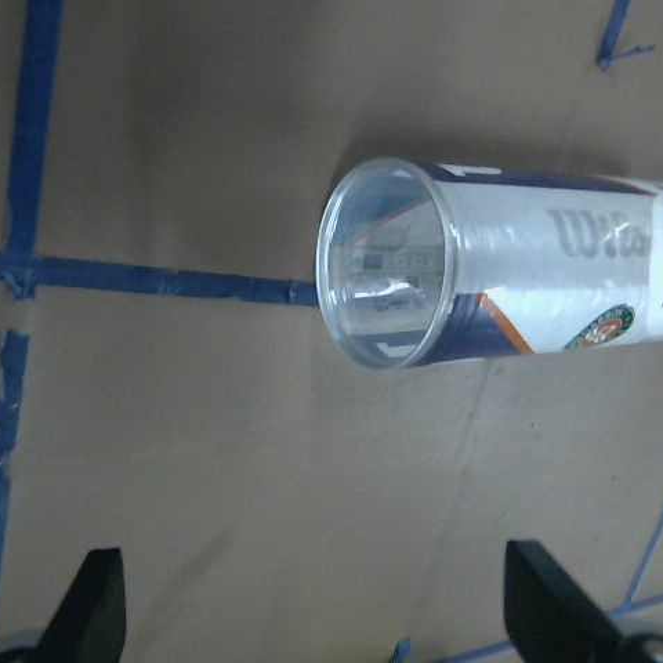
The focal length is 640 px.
Prompt: Along the approach axis only, how far from the fingertips to the can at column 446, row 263?
Options: 0.075 m | 0.045 m
Response: 0.045 m

Prompt: how to center the jaws on the can? left or right, up or down, how much
Options: left by 0.046 m / down by 0.075 m | left by 0.046 m / up by 0.075 m | right by 0.046 m / up by 0.075 m | right by 0.046 m / down by 0.075 m
Response: right by 0.046 m / up by 0.075 m

